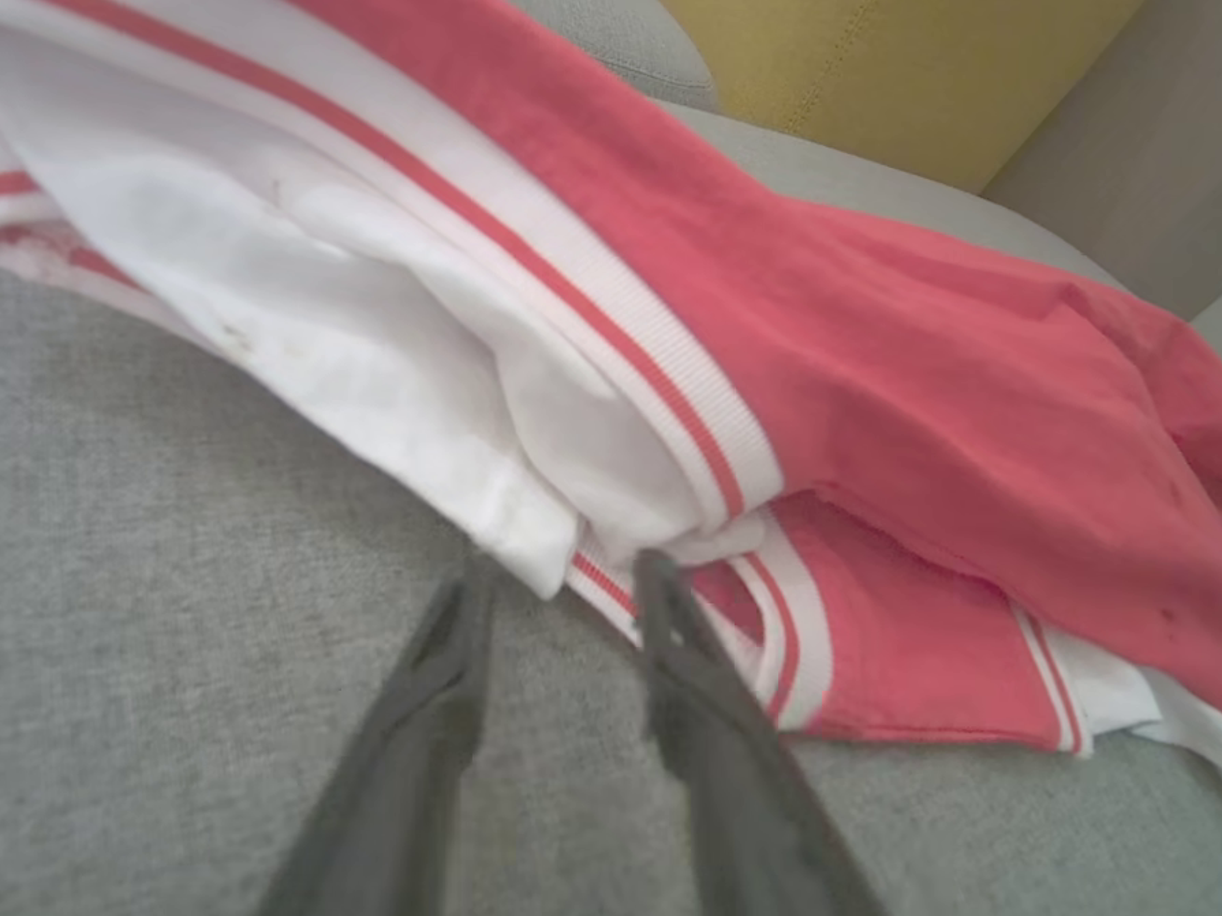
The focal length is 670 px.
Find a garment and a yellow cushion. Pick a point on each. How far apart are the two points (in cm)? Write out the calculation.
Garment: pixel (647, 355), depth ≈ 10.7 cm
Yellow cushion: pixel (915, 78), depth ≈ 56.0 cm
Difference across the image ≈ 45.2 cm
Depth difference = 56.0 − 10.7 = 45.3 cm
Distance = √(difference across the image² + depth difference²) = √(45.2² + 45.3²) = 64.0 cm
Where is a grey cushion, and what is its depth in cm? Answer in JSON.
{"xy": [59, 580], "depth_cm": 9.5}
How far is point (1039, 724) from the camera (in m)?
0.143
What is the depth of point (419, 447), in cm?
10.6
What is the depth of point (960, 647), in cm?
14.4
